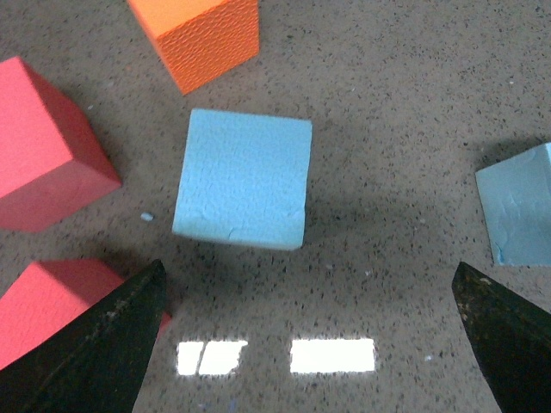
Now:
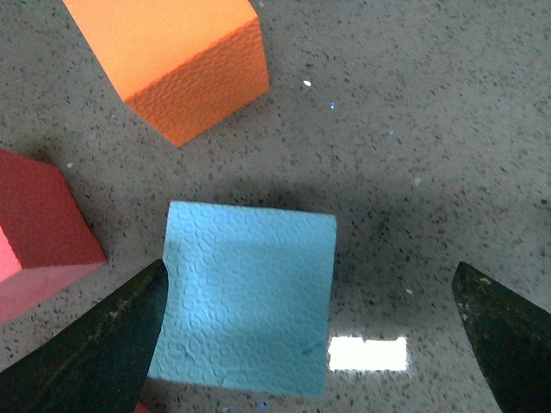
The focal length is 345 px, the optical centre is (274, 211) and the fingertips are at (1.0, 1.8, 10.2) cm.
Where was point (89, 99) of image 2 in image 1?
[107, 55]
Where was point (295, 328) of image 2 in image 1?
[283, 197]
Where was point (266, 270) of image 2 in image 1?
[262, 157]
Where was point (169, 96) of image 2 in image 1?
[186, 42]
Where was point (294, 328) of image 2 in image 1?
[281, 197]
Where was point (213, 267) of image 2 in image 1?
[222, 154]
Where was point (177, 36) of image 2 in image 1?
out of view
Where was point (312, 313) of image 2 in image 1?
[294, 187]
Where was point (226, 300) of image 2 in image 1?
[232, 178]
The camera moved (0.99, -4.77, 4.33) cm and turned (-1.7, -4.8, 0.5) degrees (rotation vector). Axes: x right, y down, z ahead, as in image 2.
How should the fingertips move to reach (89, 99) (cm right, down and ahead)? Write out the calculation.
In image 1: (107, 55)
Lens distortion: small
With the camera's turn undone = (107, 55) rotated by (1.7, 4.8, -0.5) degrees = (138, 50)
Shift in x = 138 - 89 = 49 px
Pixels from centre = 138 - 274 = -136 px
Depth = (focal length * move right - pixels from centre * move ahead) / shift = (345 * 0.99 - (-136) * 4.33) / 49 = (341.55 - (-588.88)) / 49 = 930.43 / 49 = 19.0 cm
Right of the camera ≈ -10.4 cm
Down from the camera ≈ -6.3 cm
Offset = (right, down, depth) - fingertips = (-10.4, -6.3, 19.0) - (1.0, 1.8, 10.2) = (-11.4, -8.1, 8.8) cm
Would closing now pinch that exact spot? no
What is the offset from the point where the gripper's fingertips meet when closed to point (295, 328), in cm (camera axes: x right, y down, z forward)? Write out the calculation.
In image 1: (283, 197)
Lens distortion: small
With the camera's turn undone = (283, 197) rotated by (1.7, 4.8, -0.5) degrees = (312, 186)
Shift in y = 186 - 328 = -142 px
Pixels from centre = 186 - 211 = -25 px
Depth = (focal length * move down - pixels from centre * move ahead) / shift = (345 * (-4.77) - (-25) * 4.33) / (-142) = (-1645.65 - (-108.25)) / (-142) = -1537.4 / (-142) = 10.8 cm
Right of the camera = (x - centre x) * depth / focal length = (295 - 274) * 10.8 / 345 = 0.7 cm
Down from the camera = (y - centre y) * depth / focal length = (328 - 211) * 10.8 / 345 = 3.7 cm
Offset = (right, down, depth) - fingertips = (0.7, 3.7, 10.8) - (1.0, 1.8, 10.2) = (-0.3, 1.9, 0.6) cm
Would closing now pinch that exact spot? no
